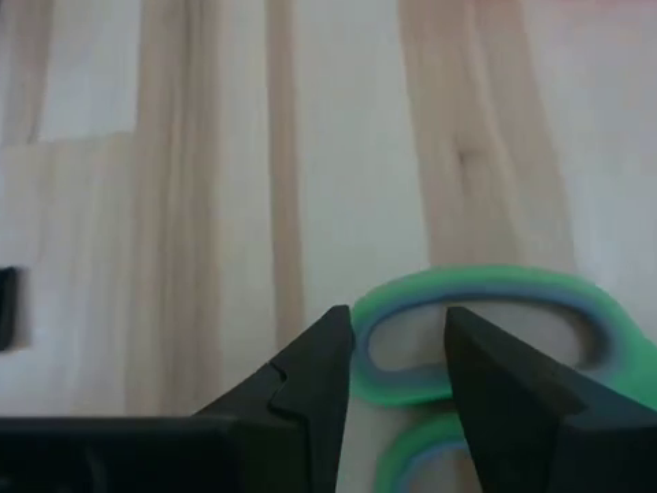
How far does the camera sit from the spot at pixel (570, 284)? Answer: 0.108 meters
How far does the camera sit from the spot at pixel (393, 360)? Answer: 0.113 meters
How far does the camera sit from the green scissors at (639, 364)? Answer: 0.103 meters
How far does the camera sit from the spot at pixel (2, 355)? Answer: 0.131 meters
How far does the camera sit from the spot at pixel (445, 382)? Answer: 0.108 meters
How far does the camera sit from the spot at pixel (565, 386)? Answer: 0.065 meters
